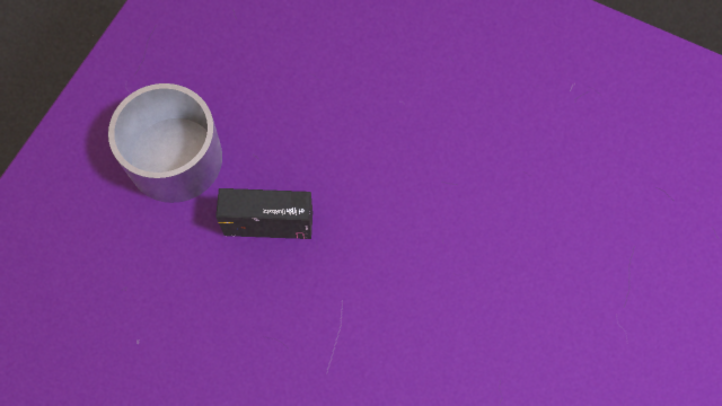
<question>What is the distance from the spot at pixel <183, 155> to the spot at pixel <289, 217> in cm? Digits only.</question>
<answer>9.9</answer>
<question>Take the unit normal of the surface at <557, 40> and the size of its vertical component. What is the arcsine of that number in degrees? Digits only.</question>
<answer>90</answer>
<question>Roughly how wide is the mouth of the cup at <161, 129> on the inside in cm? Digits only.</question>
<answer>5.7</answer>
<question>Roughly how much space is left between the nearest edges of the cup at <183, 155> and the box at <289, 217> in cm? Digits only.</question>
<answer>1.9</answer>
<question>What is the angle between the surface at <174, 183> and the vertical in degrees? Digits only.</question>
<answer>0</answer>
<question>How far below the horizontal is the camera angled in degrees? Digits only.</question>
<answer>70</answer>
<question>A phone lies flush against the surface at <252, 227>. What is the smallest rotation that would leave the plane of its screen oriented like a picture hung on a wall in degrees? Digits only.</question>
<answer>0</answer>
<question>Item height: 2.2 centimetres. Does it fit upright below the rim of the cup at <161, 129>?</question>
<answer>yes</answer>
